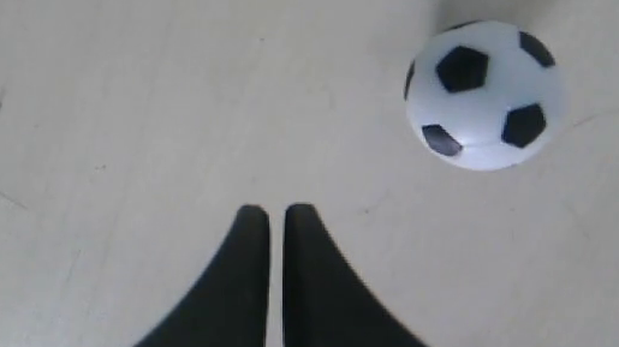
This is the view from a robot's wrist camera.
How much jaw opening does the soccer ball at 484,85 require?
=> 3.4 centimetres
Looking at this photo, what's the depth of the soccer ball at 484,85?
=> 12.8 centimetres
